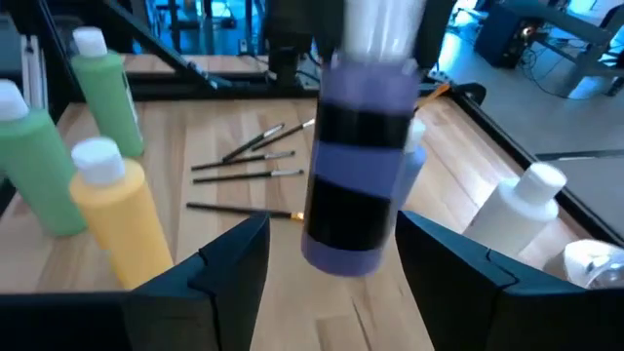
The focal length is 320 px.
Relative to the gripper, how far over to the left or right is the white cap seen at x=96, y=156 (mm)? The lateral shift required before the jaws line up with the white cap seen at x=96, y=156 is 153 millimetres left.
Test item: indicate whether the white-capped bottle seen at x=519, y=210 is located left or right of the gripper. Aligning the TCP with the white-capped bottle seen at x=519, y=210 requires a shift to the right.
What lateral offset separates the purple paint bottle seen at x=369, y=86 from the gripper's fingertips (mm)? To be in line with the purple paint bottle seen at x=369, y=86, the fingertips should slide 6 millimetres right.
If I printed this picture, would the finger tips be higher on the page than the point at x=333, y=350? Yes.
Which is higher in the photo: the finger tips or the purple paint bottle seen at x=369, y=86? In the photo, the purple paint bottle seen at x=369, y=86 appears higher than the finger tips.
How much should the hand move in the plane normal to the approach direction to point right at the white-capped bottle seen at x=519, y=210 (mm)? The in-plane displacement from the gripper axis to the white-capped bottle seen at x=519, y=210 amounts to 160 millimetres right and 63 millimetres down.
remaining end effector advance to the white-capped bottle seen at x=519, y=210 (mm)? Along the tool axis, the white-capped bottle seen at x=519, y=210 sits beyond the tool tip by 136 millimetres.
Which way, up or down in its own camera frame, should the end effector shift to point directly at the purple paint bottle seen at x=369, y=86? To aim directly at the purple paint bottle seen at x=369, y=86, the end effector must shift, in its own camera frame, up.
